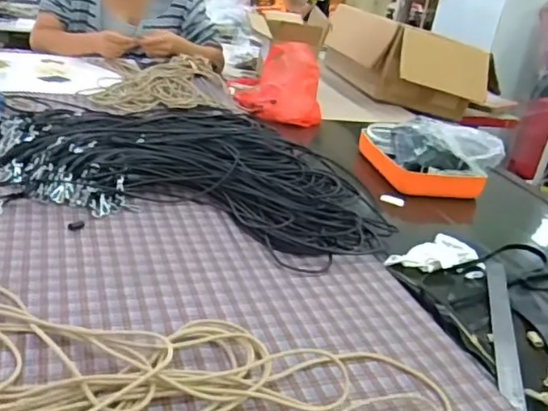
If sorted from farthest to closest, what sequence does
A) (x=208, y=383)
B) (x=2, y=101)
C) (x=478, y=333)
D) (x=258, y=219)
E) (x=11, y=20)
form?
(x=11, y=20) > (x=2, y=101) > (x=258, y=219) > (x=478, y=333) > (x=208, y=383)

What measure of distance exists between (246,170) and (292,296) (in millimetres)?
302

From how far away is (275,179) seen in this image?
930 millimetres

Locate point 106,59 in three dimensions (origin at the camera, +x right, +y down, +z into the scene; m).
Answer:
(-0.482, -0.420, 1.669)

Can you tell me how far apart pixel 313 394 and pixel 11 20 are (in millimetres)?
2256

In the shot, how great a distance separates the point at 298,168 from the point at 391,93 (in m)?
0.901

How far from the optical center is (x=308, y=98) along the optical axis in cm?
148.3

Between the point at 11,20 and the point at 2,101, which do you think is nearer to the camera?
the point at 2,101

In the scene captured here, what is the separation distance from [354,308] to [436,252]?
0.865 feet

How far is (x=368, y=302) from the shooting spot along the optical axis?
2.327 ft

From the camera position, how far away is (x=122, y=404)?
0.494 meters

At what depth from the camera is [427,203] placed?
44.81 inches

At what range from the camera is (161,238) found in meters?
0.787

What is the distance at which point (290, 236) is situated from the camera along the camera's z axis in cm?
81.0

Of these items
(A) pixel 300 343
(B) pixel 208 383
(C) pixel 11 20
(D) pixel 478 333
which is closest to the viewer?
(B) pixel 208 383

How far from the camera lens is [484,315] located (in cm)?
77.7

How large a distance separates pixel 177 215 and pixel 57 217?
167 mm

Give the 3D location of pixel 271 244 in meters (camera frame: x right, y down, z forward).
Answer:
(-0.004, 0.053, 0.795)

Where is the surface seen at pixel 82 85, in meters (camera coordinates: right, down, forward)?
(-0.463, -0.290, 1.406)

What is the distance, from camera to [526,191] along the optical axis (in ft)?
4.425

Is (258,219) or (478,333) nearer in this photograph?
(478,333)

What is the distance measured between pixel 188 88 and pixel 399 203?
2.093 ft

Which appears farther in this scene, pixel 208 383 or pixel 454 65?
pixel 454 65
